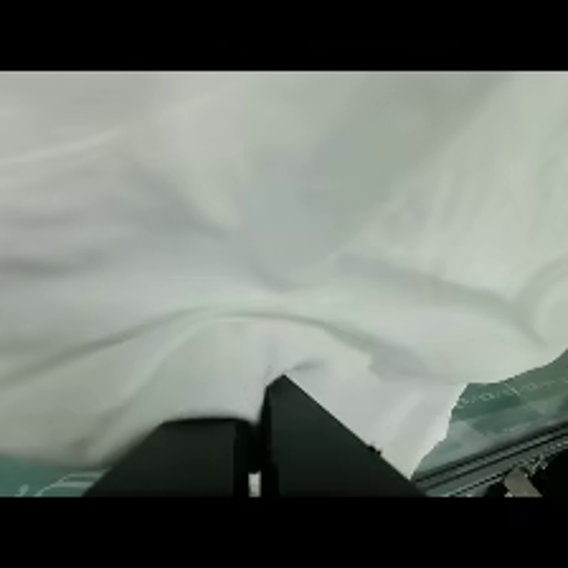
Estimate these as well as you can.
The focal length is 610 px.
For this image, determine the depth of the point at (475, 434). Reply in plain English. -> Depth: 42.1 centimetres.
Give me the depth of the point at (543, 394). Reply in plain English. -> The camera is 46.0 centimetres from the point at (543, 394).
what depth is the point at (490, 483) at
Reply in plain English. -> I'd say 48.1 centimetres.
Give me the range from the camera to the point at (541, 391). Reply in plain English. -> The point at (541, 391) sits about 45.1 centimetres away.
